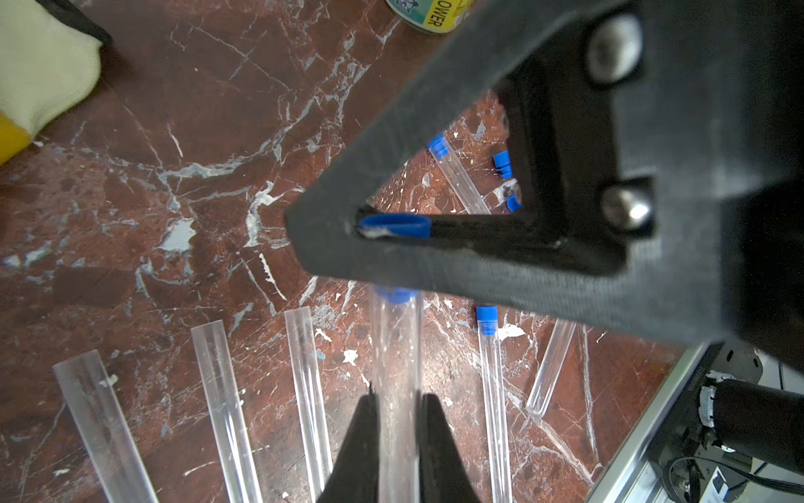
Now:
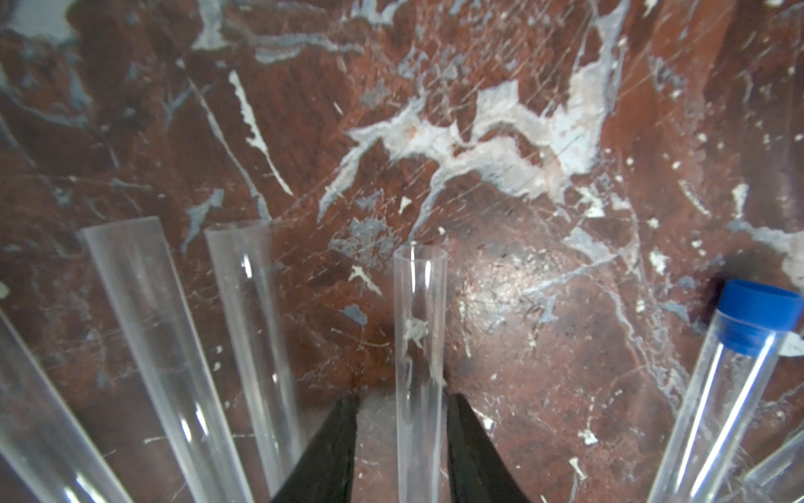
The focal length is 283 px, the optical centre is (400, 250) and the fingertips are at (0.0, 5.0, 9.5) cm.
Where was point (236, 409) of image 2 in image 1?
[254, 429]
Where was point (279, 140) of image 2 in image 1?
[280, 277]
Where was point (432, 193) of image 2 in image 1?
[349, 289]
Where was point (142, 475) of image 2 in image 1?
[182, 499]
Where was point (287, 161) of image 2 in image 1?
[284, 285]
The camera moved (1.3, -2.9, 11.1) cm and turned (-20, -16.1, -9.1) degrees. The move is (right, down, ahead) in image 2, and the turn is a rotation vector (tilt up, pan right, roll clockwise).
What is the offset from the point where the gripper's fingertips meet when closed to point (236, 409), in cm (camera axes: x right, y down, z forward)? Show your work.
In image 1: (254, 429)
Lens distortion: small
Without the rotation = (254, 429) rotated by (20, 16.1, 9.1) degrees = (342, 288)
Shift in y = 288 - 409 = -121 px
Pixels from centre = 288 - 250 = 38 px
Depth = (focal length * move down - pixels from centre * move ahead) / shift = (283 * (-2.9) - 38 * 11.1) / (-121) = (-820.7 - 421.8) / (-121) = -1242.5 / (-121) = 10.3 cm
Right of the camera ~ -6.0 cm
Down from the camera ~ 5.5 cm
From the fingertips = (right, down, depth) - fingertips = (-6.0, 5.5, 10.3) - (0.0, 5.0, 9.5) = (-6.0, 0.5, 0.8) cm
If I closed now, would that point be between the fingertips? no
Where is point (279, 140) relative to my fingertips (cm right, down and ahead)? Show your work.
In image 1: (280, 277)
Lens distortion: small
Without the rotation = (280, 277) rotated by (20, 16.1, 9.1) degrees = (369, 165)
Shift in x = 369 - 279 = 90 px
Pixels from centre = 369 - 400 = -31 px
Depth = (focal length * move right - pixels from centre * move ahead) / shift = (283 * 1.3 - (-31) * 11.1) / 90 = (367.9 - (-344.1)) / 90 = 712 / 90 = 7.9 cm
Right of the camera ~ -3.4 cm
Down from the camera ~ -2.9 cm
From the fingertips = (right, down, depth) - fingertips = (-3.4, -2.9, 7.9) - (0.0, 5.0, 9.5) = (-3.4, -7.9, -1.6) cm
If I closed now, would that point be between the fingertips? no
